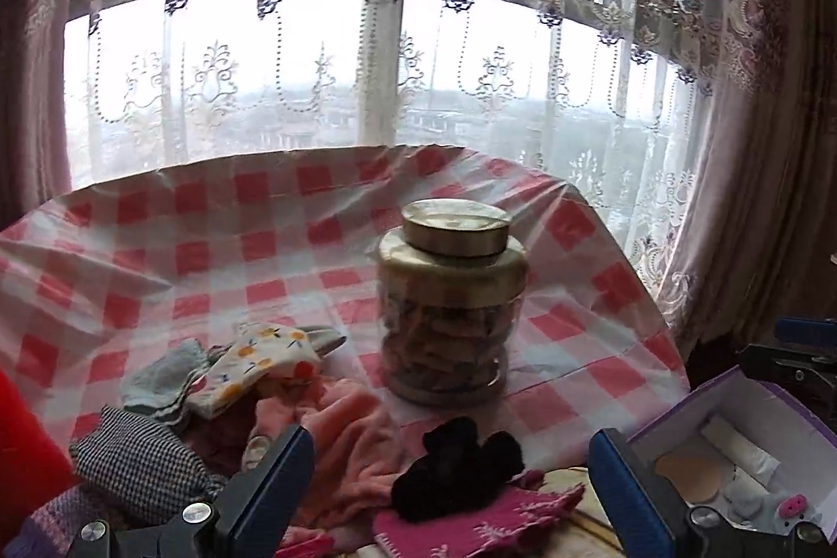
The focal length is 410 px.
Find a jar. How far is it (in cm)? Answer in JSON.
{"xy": [450, 265], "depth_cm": 31.8}
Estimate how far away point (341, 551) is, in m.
0.235
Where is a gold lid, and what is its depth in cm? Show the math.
Position in the image: (443, 226)
Endpoints: (402, 223), (508, 231)
Size in pixels = √((508 − 402)² + (231 − 223)²) = 106 px
Physical size ≈ 8.7 cm
Depth = focal length × physical size / size in pixels = 410 × 8.7 / 106 = 33.7 cm
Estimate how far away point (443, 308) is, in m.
0.340
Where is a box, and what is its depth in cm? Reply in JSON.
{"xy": [753, 403], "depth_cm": 45.2}
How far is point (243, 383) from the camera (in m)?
0.290
